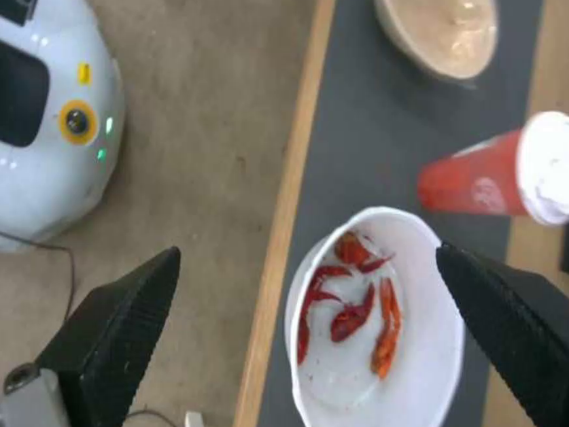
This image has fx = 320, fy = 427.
Measured from the camera, point (199,424) is 109 cm away.
The distance between the lens and point (284,273) is 43 cm.
From the camera, point (275,57) is more distant than point (314,420) by 90 cm.
Measured point to point, point (562,93) and point (314,420) are 66 cm apart.
The camera sees point (562,93) at a depth of 61 cm.
The depth at point (444,162) is 44 cm.
In this image, the depth of point (201,39) is roughly 120 cm.
